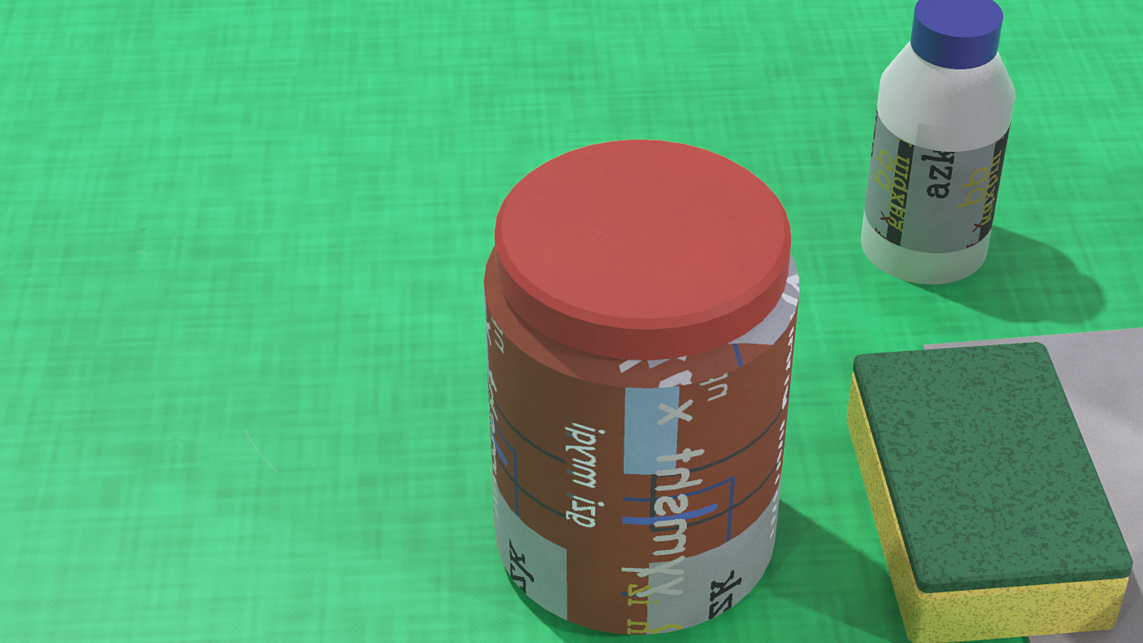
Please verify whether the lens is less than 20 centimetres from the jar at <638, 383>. No.
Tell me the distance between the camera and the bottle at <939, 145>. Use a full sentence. From the look of it, the bottle at <939, 145> is 67.8 centimetres from the camera.
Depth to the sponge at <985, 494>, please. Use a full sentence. From the viewpoint of this photo, the sponge at <985, 494> is 59.8 centimetres away.
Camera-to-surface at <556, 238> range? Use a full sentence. From the lens, the surface at <556, 238> is about 53.8 centimetres away.
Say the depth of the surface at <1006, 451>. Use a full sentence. The estimated depth of the surface at <1006, 451> from the camera is 61.1 centimetres.
